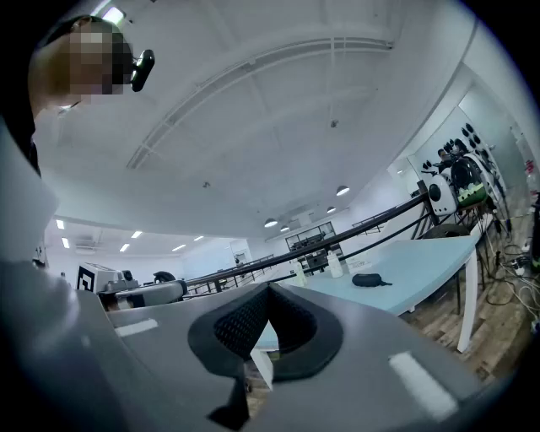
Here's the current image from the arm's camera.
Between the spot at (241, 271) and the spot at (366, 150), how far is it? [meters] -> 5.064m.
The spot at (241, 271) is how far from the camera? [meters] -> 1.388m.
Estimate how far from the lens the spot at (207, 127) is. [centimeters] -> 207.3cm.
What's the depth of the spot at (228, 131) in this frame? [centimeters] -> 232.0cm.
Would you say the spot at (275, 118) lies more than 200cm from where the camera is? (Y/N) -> Y.
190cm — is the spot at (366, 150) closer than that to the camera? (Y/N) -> N.
